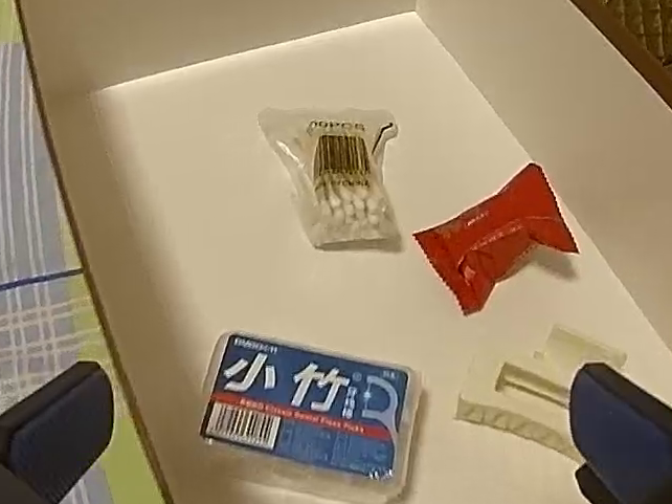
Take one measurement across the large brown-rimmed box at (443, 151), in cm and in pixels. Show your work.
Real span ≈ 27.3 cm
Endpoints: (115, 357), (626, 37)
Apparent span = √((626 − 115)² + (357 − 37)²) = 603 px
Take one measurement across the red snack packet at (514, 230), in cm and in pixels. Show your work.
Real span ≈ 6.6 cm
Endpoints: (439, 276), (557, 205)
Apparent span = √((557 − 439)² + (276 − 205)²) = 138 px
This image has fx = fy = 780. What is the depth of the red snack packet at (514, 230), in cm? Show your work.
Depth = focal length × real span / apparent span = 780 × 6.6 / 138 = 37.3 cm
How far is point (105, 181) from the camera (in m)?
0.395
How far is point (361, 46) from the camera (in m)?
0.475
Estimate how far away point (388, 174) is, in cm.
41.7
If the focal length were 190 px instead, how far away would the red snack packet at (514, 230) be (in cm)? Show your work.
Depth = focal length × real span / apparent span = 190 × 6.6 / 138 = 9.1 cm
